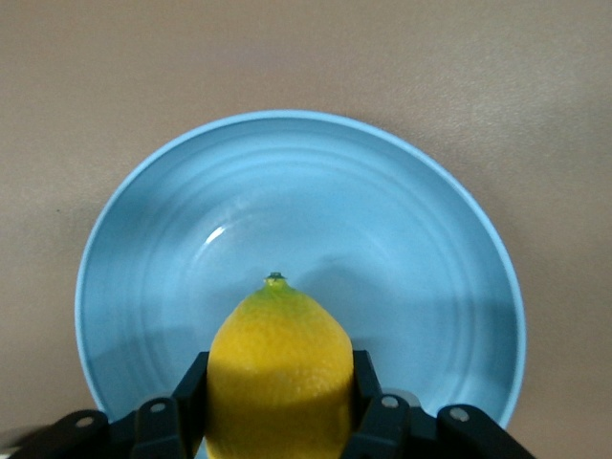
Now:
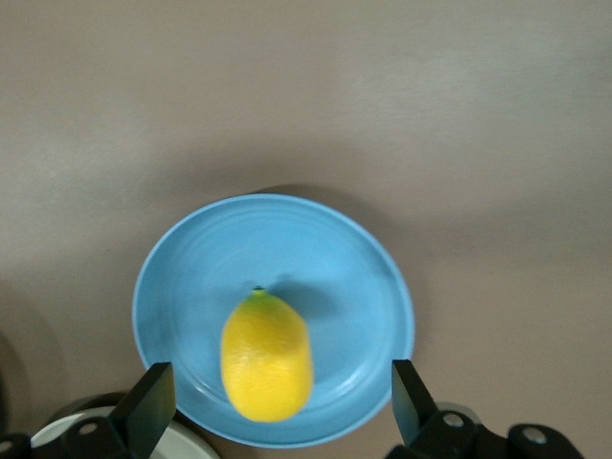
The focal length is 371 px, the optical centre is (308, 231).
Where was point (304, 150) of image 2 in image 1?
[355, 59]
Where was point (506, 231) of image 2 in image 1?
out of view
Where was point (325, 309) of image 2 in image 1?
[381, 318]
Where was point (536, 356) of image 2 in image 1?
out of view
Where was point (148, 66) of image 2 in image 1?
out of view
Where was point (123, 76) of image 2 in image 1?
out of view
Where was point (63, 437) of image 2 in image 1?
on the gripper
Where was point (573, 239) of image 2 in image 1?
out of view
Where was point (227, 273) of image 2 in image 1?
[227, 257]
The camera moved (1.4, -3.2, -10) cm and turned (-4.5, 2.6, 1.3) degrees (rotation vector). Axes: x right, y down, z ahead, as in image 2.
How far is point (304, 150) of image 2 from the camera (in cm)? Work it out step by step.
In image 1: (355, 59)
Lens distortion: small
Without the rotation = (355, 59) rotated by (4.5, -2.6, -1.3) degrees = (335, 22)
Shift in y = 22 - 150 = -128 px
Pixels from centre = 22 - 231 = -209 px
Depth = (focal length * move down - pixels from centre * move ahead) / shift = (371 * (-3.2) - (-209) * (-10)) / (-128) = (-1187.2 - 2090) / (-128) = -3277.2 / (-128) = 25.6 cm
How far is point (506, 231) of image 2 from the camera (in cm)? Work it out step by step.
In image 1: out of view, so can't triangulate
Depth: about 25.8 cm
